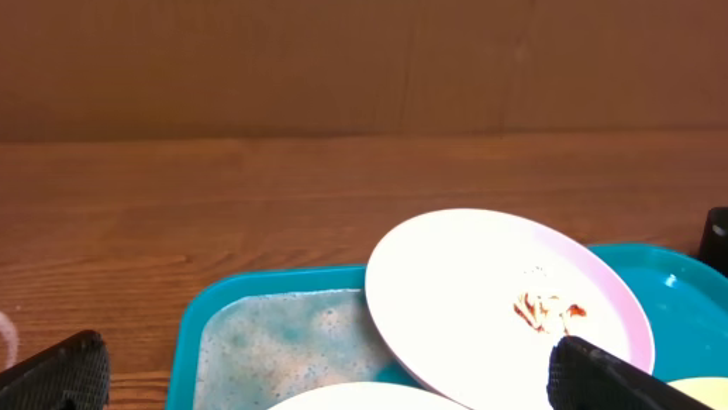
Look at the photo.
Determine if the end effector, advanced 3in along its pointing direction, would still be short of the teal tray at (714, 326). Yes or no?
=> Yes.
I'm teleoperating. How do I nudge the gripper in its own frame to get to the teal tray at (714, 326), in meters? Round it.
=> Right: 0.28m; down: 0.16m; forward: 0.18m.
